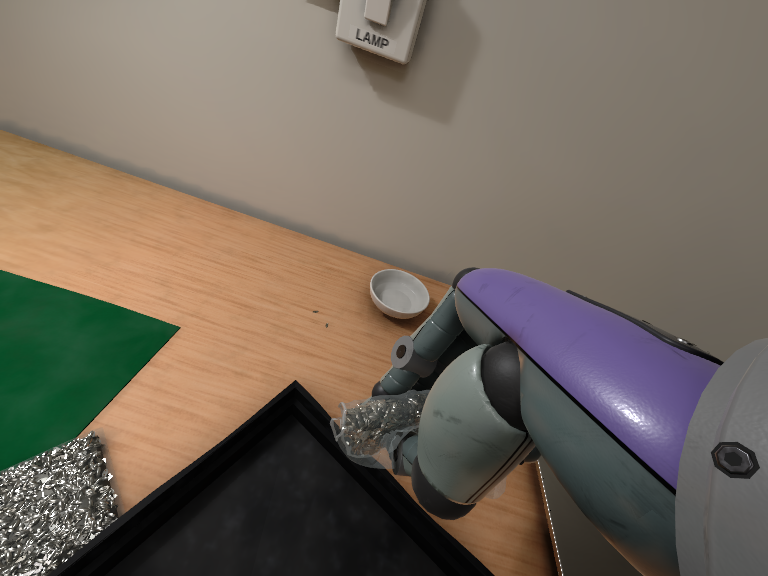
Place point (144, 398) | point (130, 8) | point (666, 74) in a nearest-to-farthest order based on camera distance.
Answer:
1. point (144, 398)
2. point (666, 74)
3. point (130, 8)

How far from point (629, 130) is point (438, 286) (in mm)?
300

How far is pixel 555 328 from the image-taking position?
0.233 feet

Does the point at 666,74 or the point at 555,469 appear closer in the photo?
the point at 555,469

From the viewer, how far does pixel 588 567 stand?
0.255m

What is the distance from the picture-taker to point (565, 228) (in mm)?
442

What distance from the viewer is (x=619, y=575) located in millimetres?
257

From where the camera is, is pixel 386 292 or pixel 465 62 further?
pixel 386 292

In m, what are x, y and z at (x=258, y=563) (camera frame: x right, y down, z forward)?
(-0.087, 0.190, 0.216)

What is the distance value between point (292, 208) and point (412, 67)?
262mm

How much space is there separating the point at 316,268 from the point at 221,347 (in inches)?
6.80

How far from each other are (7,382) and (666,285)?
761 millimetres

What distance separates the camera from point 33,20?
1.310 feet

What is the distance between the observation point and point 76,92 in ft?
1.469

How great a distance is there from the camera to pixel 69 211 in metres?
0.402

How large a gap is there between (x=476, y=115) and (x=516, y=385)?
1.275 ft

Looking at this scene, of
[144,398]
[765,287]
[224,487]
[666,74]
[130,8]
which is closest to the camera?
[224,487]

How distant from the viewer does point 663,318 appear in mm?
505

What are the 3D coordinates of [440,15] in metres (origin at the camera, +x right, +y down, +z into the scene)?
(0.059, -0.284, 0.326)

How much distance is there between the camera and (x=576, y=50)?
32.4 centimetres

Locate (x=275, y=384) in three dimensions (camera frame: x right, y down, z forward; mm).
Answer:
(-108, 96, 312)

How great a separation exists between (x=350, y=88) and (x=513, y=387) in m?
0.415

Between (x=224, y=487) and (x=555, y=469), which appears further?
(x=224, y=487)
